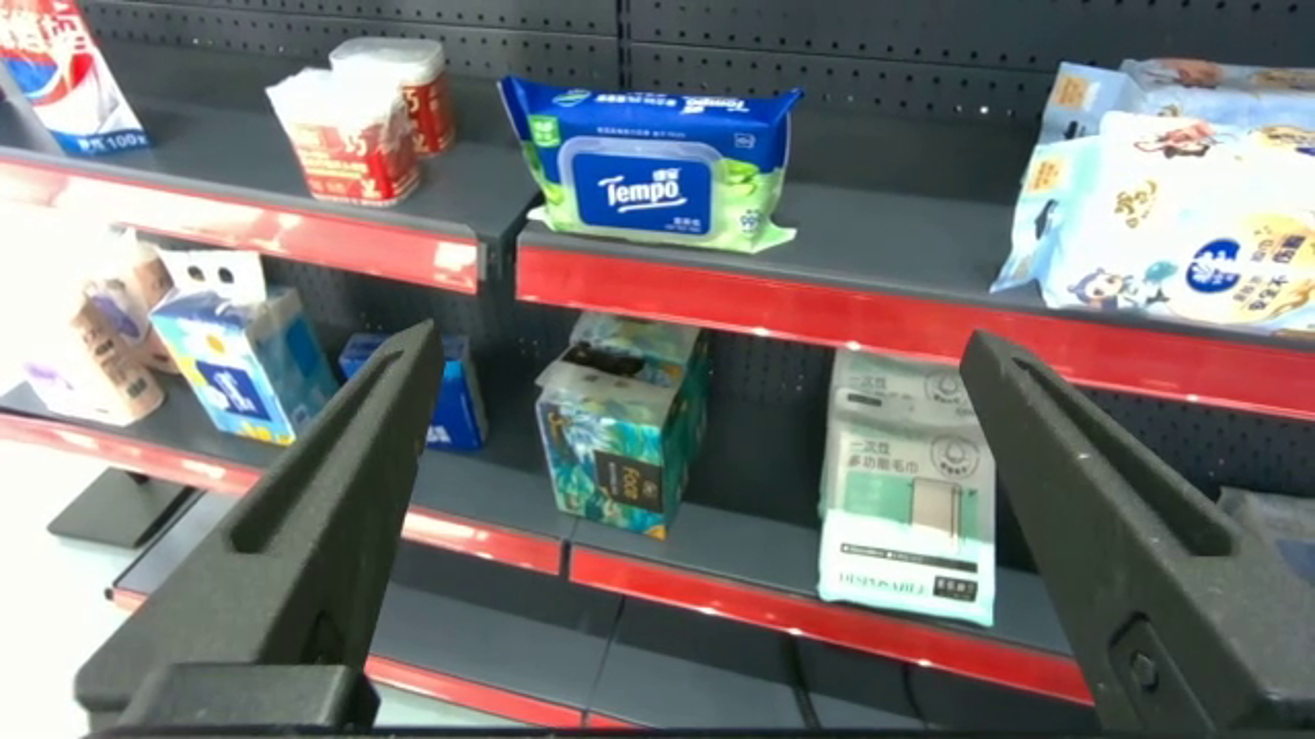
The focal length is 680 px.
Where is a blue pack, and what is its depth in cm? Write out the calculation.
Location: (654, 165)
Endpoints: (527, 160), (784, 172)
Size in pixels = √((784 - 527)² + (172 - 160)²) = 257 px
Physical size ≈ 17.5 cm
Depth = focal length × physical size / size in pixels = 680 × 17.5 / 257 = 46.3 cm
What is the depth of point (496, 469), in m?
0.817
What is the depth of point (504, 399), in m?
0.909
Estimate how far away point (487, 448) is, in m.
0.840
